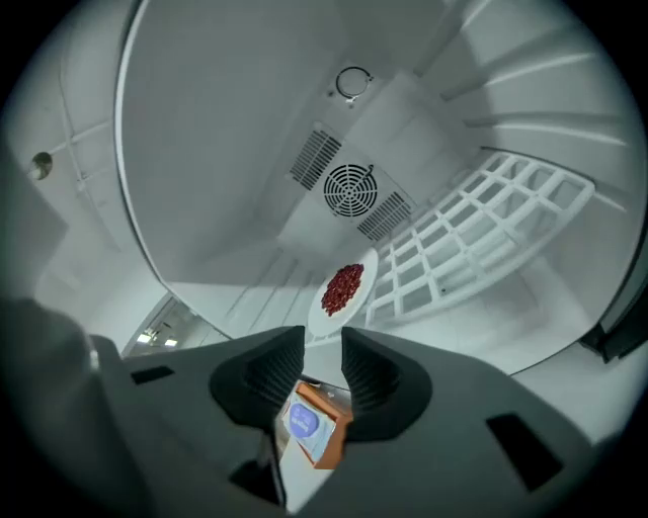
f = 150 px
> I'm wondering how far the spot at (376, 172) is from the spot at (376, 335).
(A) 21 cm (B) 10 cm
A
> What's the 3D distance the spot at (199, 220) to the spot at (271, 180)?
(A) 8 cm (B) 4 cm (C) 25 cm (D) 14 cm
D
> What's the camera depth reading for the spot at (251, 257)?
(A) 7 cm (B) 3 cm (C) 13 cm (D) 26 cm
D
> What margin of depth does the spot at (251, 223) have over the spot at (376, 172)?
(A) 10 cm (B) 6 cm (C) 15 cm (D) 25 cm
A
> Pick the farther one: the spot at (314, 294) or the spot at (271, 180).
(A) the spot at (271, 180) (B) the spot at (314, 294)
B
